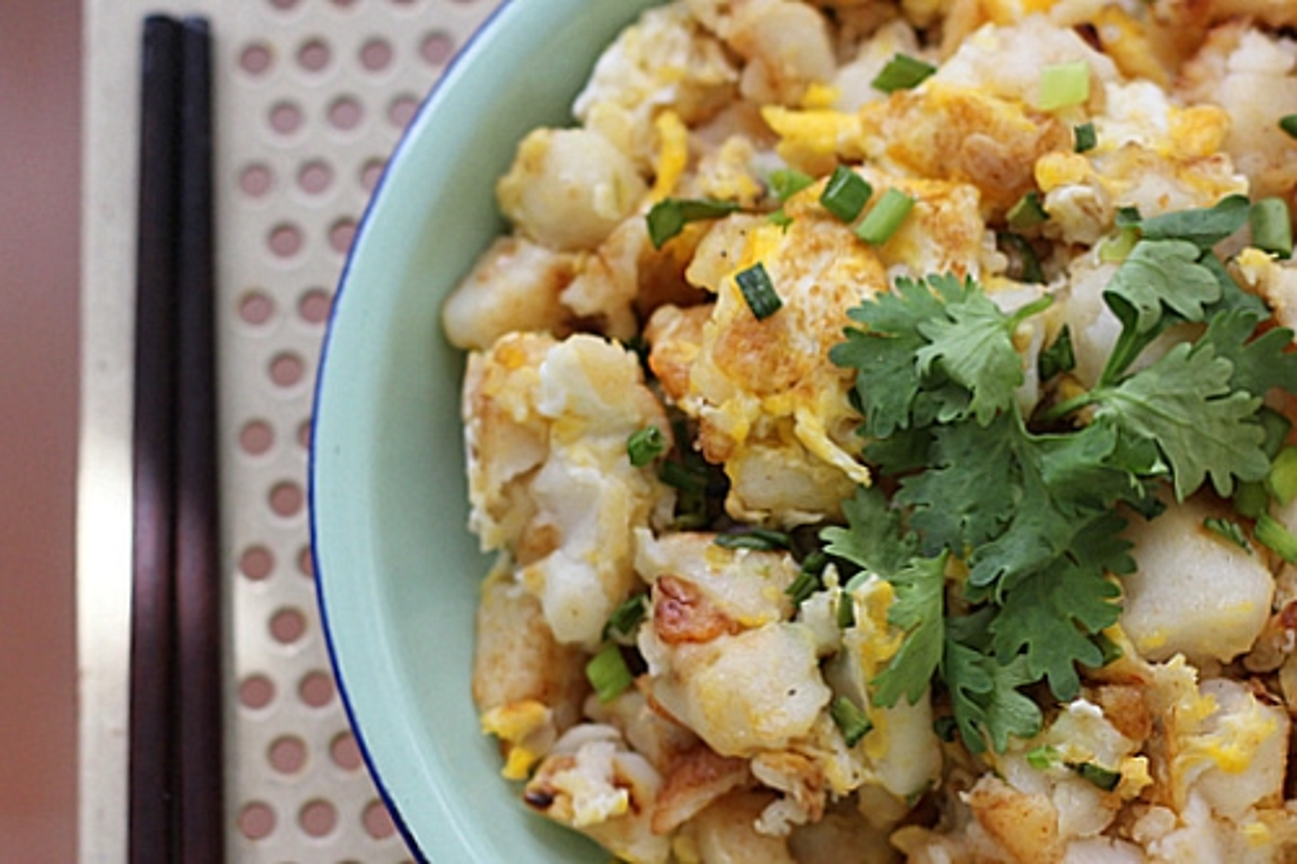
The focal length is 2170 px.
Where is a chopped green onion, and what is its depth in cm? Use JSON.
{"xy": [683, 216], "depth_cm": 40.2}
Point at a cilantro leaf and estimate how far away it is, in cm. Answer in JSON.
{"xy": [932, 354], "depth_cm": 36.5}
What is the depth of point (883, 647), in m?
0.37
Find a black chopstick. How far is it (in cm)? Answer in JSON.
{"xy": [151, 452], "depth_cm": 45.5}
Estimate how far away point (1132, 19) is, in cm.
41.0
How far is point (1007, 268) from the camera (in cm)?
39.1
